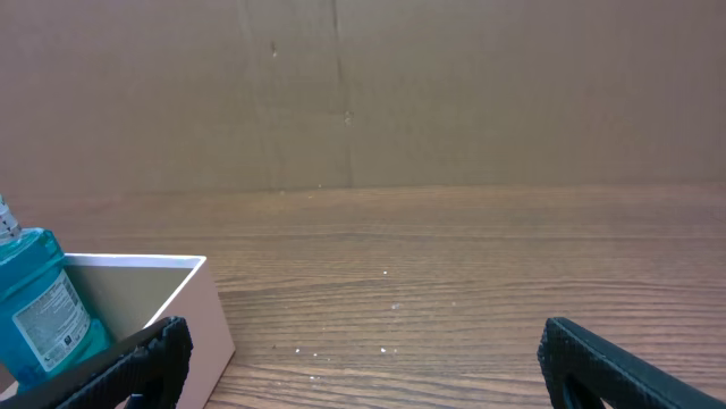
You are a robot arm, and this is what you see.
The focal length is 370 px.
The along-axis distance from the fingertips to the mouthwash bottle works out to 13.8 cm.
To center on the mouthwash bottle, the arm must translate left.
